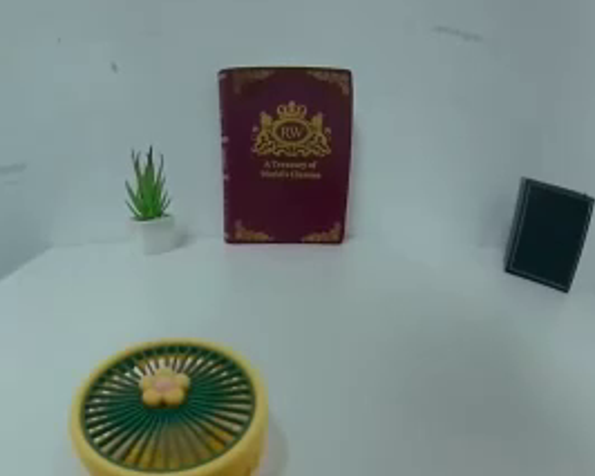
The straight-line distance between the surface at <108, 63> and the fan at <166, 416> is 48.7 centimeters.
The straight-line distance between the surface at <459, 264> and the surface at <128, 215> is 45.3 centimeters.
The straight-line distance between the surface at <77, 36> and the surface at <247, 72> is 24.5 centimeters.
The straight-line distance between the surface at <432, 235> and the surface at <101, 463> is 53.6 centimeters.
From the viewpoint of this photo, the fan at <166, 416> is 10.0 centimeters away.
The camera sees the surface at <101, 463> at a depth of 7.9 centimeters.
